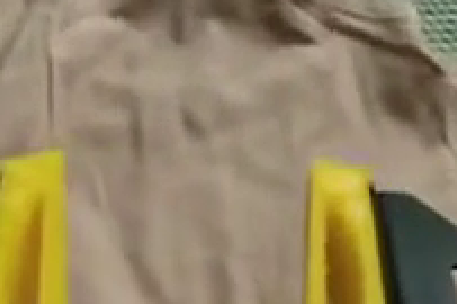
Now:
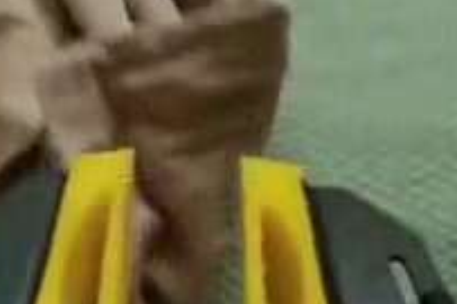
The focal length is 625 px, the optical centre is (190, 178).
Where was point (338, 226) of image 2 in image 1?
moved
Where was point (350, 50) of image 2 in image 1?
out of view
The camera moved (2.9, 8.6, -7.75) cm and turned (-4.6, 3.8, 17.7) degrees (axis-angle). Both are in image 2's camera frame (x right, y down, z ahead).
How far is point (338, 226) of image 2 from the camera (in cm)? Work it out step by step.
Same point in image 1: it moved, so can't triangulate
Depth ≈ 9.7 cm
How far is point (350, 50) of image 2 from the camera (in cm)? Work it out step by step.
Same point in image 1: out of view, so can't triangulate
Depth ≈ 27.1 cm
